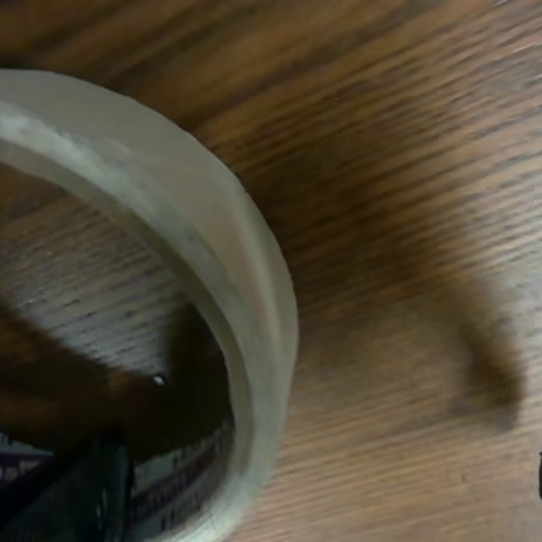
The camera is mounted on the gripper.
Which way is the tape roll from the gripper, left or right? Left.
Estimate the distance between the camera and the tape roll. 6.0 cm.
